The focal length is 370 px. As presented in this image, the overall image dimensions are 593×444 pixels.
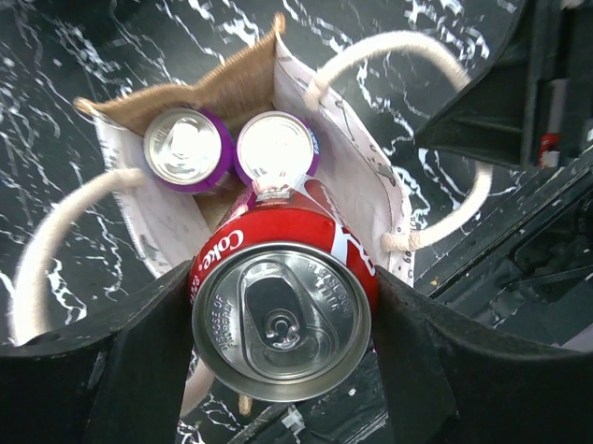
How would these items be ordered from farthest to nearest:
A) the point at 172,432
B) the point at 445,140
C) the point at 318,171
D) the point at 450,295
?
the point at 450,295, the point at 318,171, the point at 445,140, the point at 172,432

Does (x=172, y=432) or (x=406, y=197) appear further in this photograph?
(x=406, y=197)

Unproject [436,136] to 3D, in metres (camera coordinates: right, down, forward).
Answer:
(0.095, -0.059, 0.252)

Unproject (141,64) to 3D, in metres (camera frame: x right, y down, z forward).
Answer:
(-0.157, -0.160, 0.367)

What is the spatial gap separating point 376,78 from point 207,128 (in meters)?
0.204

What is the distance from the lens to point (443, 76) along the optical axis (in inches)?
14.91

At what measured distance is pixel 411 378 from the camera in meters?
0.096

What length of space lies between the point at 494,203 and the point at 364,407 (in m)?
0.255

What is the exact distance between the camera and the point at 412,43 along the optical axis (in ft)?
0.689

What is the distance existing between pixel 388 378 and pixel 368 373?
294 mm

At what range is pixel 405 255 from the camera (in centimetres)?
23.4

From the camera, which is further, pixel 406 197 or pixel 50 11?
pixel 50 11

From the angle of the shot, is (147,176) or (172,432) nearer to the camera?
(172,432)

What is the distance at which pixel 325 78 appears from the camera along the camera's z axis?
214 millimetres

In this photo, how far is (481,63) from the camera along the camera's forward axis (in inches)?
14.97

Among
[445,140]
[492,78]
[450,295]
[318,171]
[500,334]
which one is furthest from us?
[450,295]

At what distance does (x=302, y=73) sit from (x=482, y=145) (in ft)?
0.400

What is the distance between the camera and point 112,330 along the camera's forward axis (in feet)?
0.256

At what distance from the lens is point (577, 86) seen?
17.5cm

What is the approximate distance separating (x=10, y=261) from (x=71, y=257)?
6.3cm

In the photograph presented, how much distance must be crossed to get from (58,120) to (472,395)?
16.86 inches

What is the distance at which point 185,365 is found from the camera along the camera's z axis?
0.123 metres

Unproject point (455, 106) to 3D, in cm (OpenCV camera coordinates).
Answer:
(10.0, -7.2, 23.0)
